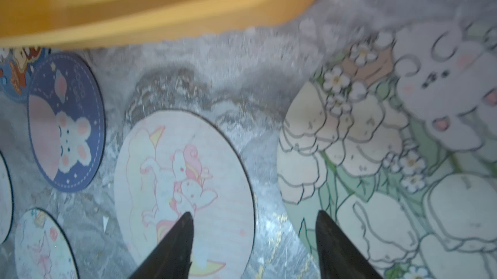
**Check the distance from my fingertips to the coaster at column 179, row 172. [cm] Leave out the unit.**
13.3

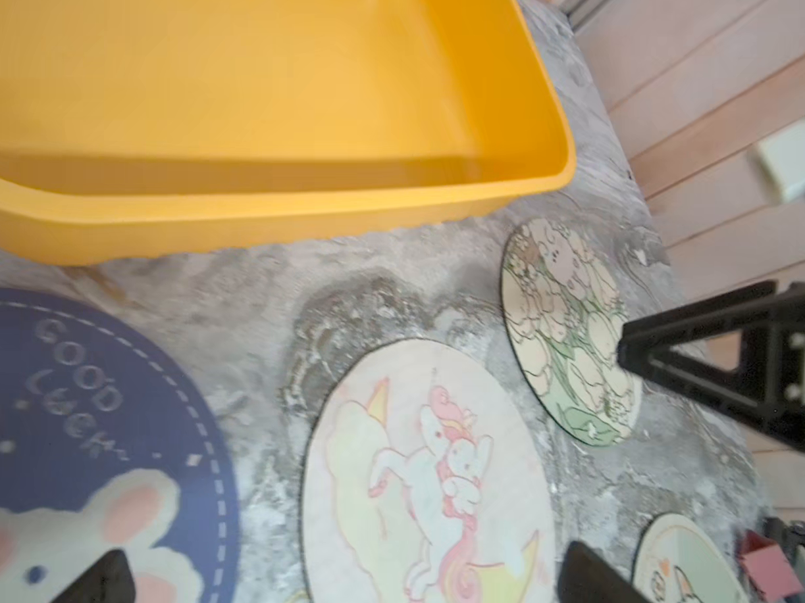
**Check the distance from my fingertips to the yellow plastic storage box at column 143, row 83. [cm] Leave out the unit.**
22.3

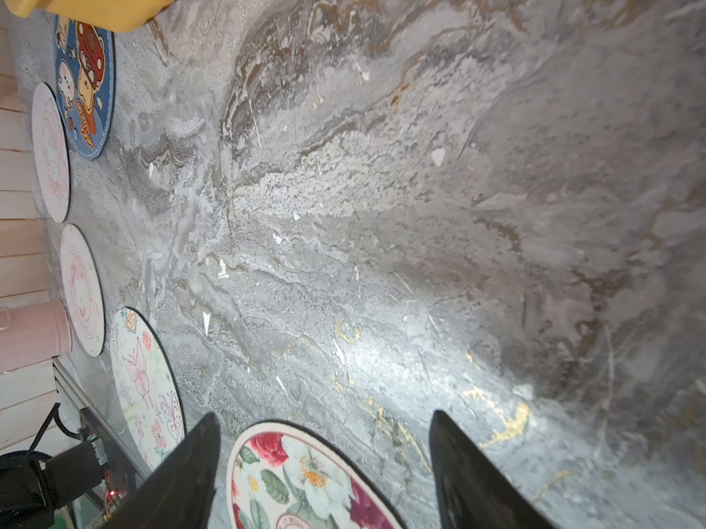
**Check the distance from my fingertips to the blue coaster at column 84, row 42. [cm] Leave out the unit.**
42.6

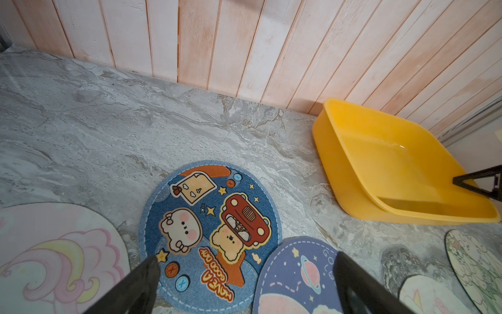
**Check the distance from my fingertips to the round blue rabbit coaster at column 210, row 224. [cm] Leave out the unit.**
14.2

